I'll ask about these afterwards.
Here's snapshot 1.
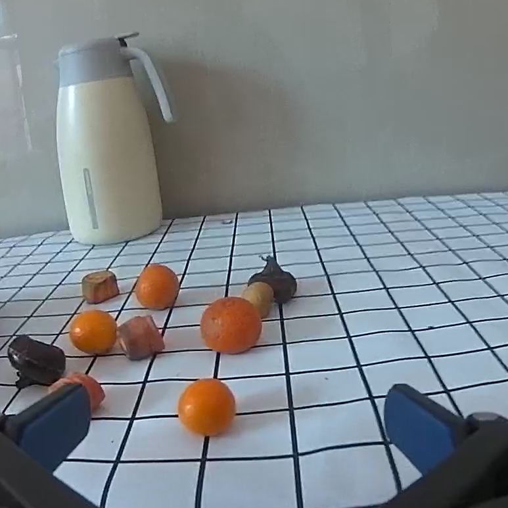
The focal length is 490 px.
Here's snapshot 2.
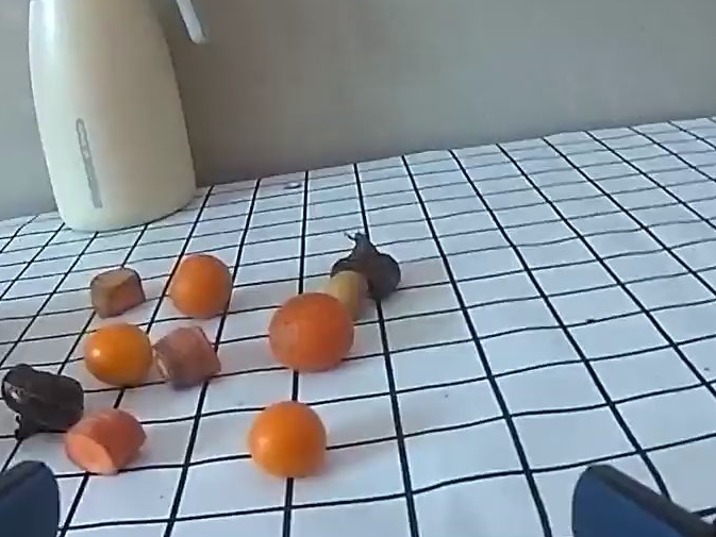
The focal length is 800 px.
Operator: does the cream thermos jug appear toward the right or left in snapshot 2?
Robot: left
